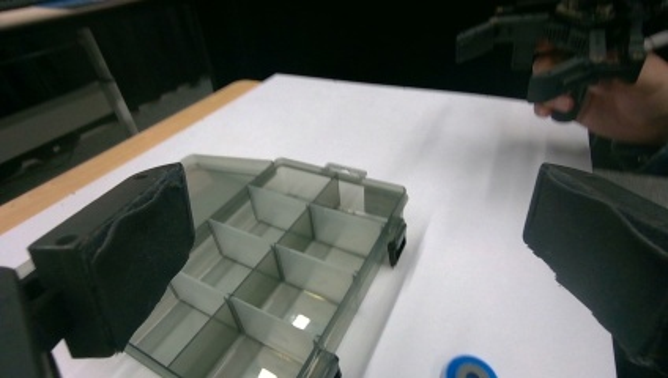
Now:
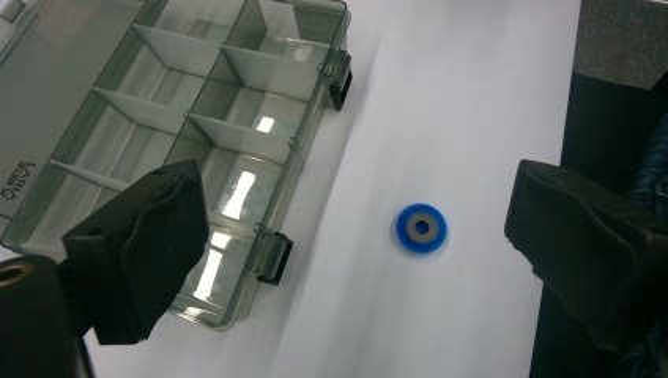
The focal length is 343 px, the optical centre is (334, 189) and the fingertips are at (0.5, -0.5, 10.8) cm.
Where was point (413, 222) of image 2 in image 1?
[463, 372]
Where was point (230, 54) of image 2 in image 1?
[314, 211]
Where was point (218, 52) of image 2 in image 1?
[303, 209]
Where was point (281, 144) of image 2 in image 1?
[344, 276]
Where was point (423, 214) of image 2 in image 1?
[472, 366]
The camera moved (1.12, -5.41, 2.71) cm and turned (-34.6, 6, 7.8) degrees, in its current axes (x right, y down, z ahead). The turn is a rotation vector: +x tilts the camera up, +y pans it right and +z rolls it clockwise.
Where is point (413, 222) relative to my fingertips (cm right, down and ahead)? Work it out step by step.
Same point in image 1: (463, 372)
Lens distortion: small
Corrected for the turn = (463, 372) rotated by (34.6, -6, -7.8) degrees = (419, 134)
Shift in y = 134 − 222 = -88 px
Pixels from centre = 134 − 189 = -55 px
Depth = (focal length × move down − pixels from centre × move ahead) / shift = (343 × (-5.41) − (-55) × 2.71) / (-88) = (-1855.63 − (-149.05)) / (-88) = -1706.58 / (-88) = 19.4 cm
Right of the camera = (x − centre x) × depth / focal length = (413 − 334) × 19.4 / 343 = 4.5 cm
Down from the camera = (y − centre y) × depth / focal length = (222 − 189) × 19.4 / 343 = 1.9 cm
Offset = (right, down, depth) − fingertips = (4.5, 1.9, 19.4) − (0.5, -0.5, 10.8) = (4.0, 2.4, 8.6) cm
Would the fingertips close on that exact spot? no
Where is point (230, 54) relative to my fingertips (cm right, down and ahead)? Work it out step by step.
Same point in image 1: (314, 211)
Lens distortion: small
Corrected for the turn = (314, 211) rotated by (34.6, -6, -7.8) degrees = (258, -11)
Shift in y = -11 − 54 = -65 px
Pixels from centre = -11 − 189 = -200 px
Depth = (focal length × move down − pixels from centre × move ahead) / shift = (343 × (-5.41) − (-200) × 2.71) / (-65) = (-1855.63 − (-542)) / (-65) = -1313.63 / (-65) = 20.2 cm
Right of the camera = (x − centre x) × depth / focal length = (230 − 334) × 20.2 / 343 = -6.1 cm
Down from the camera = (y − centre y) × depth / focal length = (54 − 189) × 20.2 / 343 = -8.0 cm
Offset = (right, down, depth) − fingertips = (-6.1, -8.0, 20.2) − (0.5, -0.5, 10.8) = (-6.6, -7.5, 9.4) cm
Would the fingertips close on that exact spot? no
